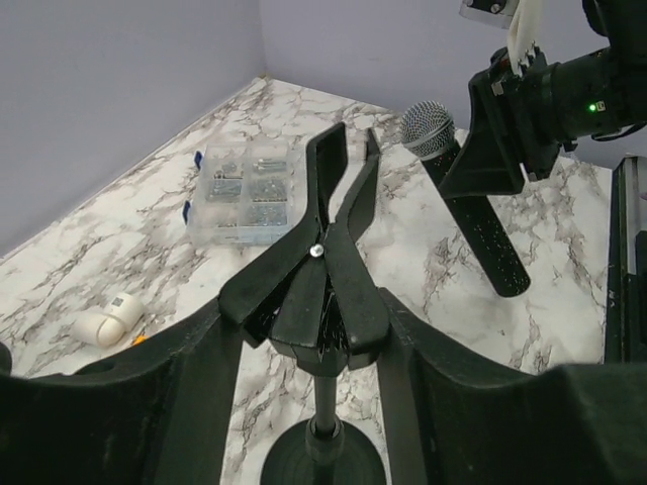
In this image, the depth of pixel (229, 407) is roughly 124 mm.
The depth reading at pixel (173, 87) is 683 mm.
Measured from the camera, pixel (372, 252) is 531 mm away.
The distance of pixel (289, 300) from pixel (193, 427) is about 43 mm.
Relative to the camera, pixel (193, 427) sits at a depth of 90 mm.
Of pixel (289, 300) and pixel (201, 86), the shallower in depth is pixel (289, 300).
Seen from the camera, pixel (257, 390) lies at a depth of 401 mm.
